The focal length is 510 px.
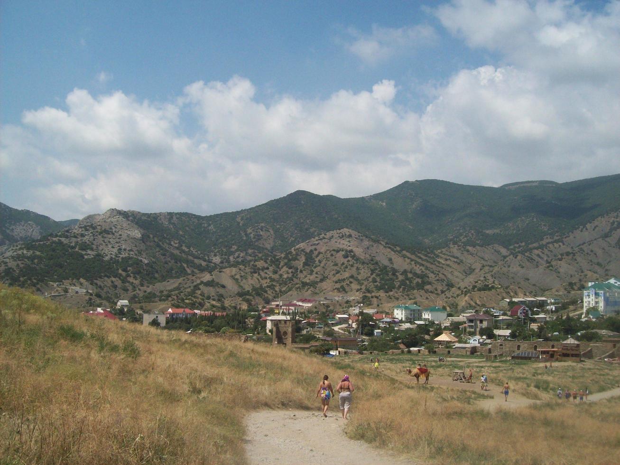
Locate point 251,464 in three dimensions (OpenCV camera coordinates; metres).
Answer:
(-0.89, 3.51, 7.66)

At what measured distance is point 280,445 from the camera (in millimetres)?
9203

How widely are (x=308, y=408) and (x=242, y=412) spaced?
3.08 meters

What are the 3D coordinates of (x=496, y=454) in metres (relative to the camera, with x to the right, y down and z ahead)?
(3.65, 4.34, 9.91)

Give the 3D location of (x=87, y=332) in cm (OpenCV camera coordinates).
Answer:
(-622, 279, 1418)

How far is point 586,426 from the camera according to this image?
1566 centimetres

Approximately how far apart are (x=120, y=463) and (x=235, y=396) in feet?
24.2

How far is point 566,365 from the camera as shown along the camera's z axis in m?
43.2

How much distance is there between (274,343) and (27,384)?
106ft

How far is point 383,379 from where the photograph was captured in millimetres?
23297

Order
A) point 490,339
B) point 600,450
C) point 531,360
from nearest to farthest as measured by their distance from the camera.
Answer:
point 600,450 < point 531,360 < point 490,339

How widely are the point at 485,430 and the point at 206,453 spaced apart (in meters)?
9.45

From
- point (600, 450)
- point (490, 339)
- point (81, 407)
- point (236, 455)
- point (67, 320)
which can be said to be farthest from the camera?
point (490, 339)

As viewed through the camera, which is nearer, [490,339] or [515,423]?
[515,423]

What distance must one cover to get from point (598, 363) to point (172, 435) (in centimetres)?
4932

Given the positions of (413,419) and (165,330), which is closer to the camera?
(413,419)

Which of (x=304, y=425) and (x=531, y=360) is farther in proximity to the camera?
(x=531, y=360)

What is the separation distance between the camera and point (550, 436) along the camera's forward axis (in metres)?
13.7

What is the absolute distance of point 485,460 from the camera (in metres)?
9.20

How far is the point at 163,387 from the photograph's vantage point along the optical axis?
1073 centimetres

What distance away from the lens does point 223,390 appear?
41.5 ft

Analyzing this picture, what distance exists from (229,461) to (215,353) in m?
12.7

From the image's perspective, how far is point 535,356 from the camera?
49719 mm
